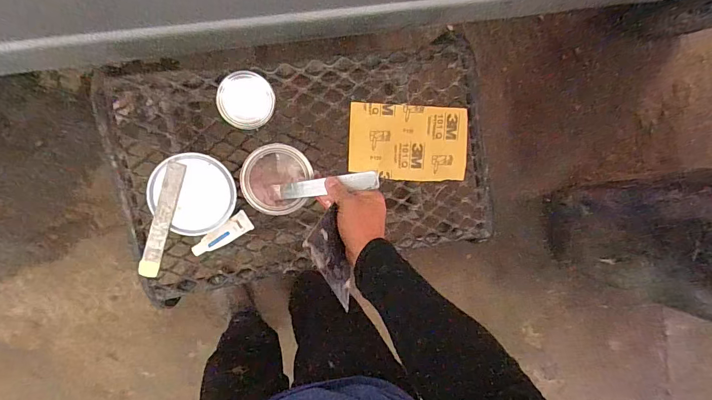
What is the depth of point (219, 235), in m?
0.67
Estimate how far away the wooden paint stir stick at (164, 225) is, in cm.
58.3
